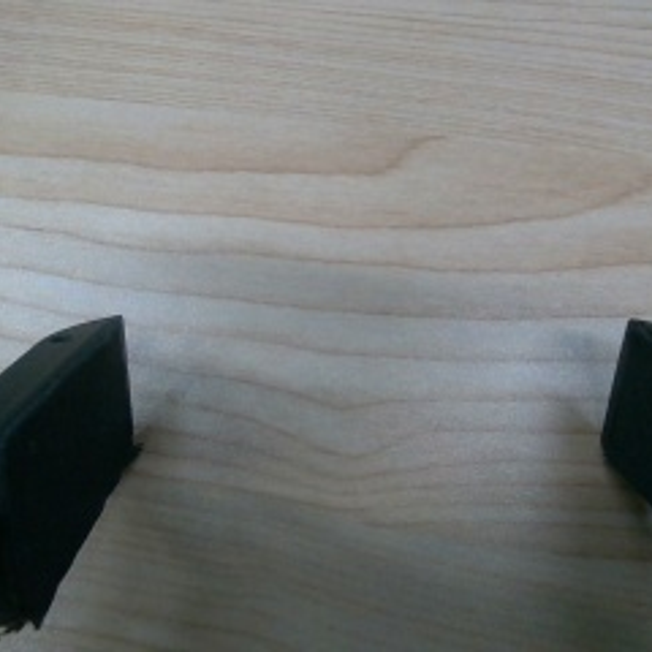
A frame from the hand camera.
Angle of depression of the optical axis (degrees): 63
